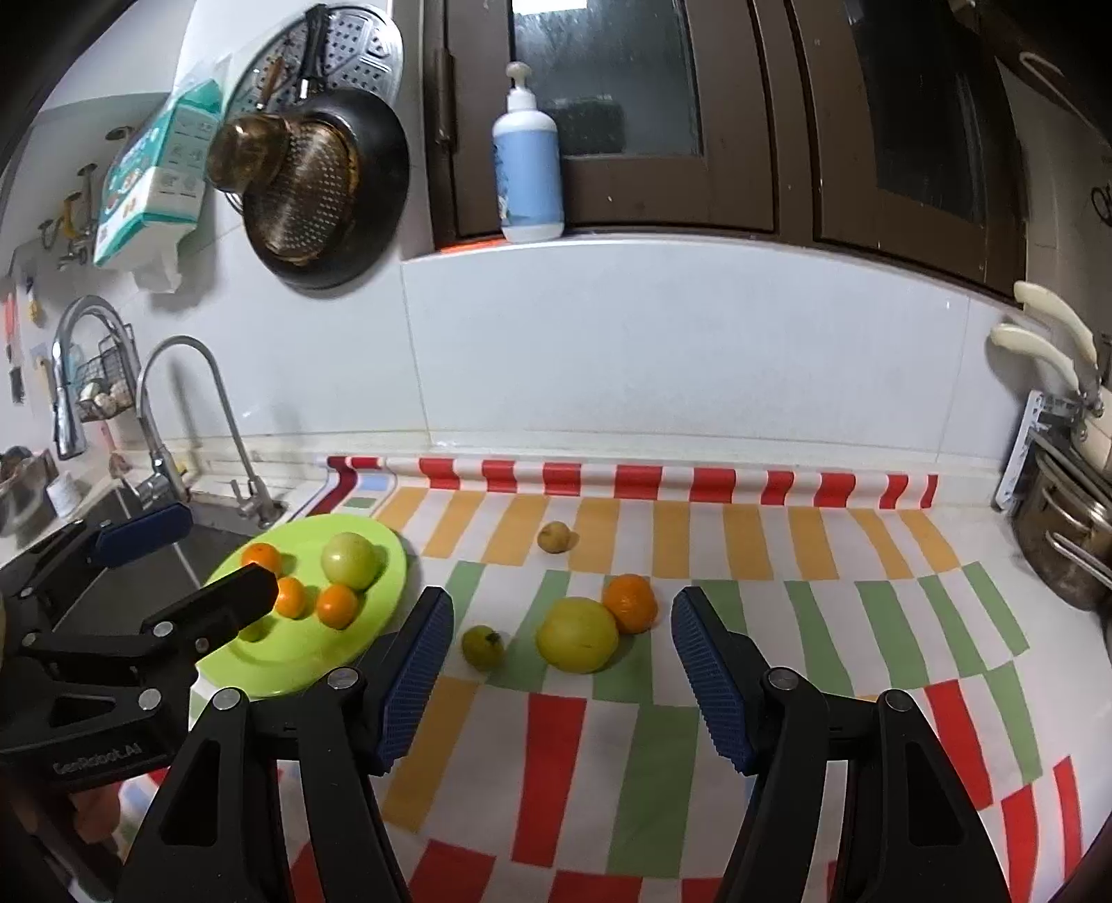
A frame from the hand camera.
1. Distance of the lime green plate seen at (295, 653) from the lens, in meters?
Approx. 0.258 meters
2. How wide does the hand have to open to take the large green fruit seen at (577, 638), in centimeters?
Approx. 4.5 centimeters
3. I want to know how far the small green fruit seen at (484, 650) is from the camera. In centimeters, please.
Approx. 25.2 centimeters
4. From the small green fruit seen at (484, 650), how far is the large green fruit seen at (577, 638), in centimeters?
Approx. 6.1 centimeters
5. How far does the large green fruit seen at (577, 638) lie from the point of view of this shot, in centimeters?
Approx. 23.8 centimeters
